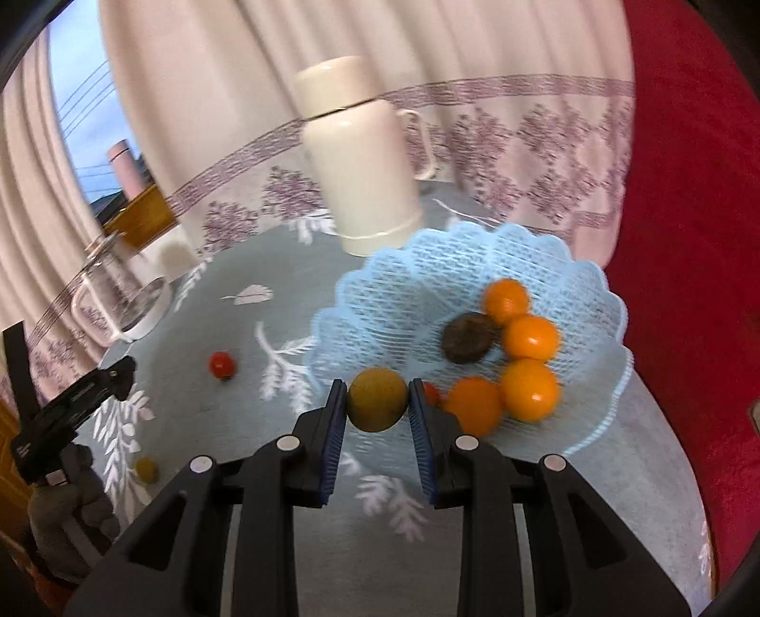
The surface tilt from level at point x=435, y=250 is 60°.
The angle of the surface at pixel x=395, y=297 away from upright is 43°.
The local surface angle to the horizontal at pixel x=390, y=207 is 85°.
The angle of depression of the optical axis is 42°.
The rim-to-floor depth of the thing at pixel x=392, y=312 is 5 centimetres.
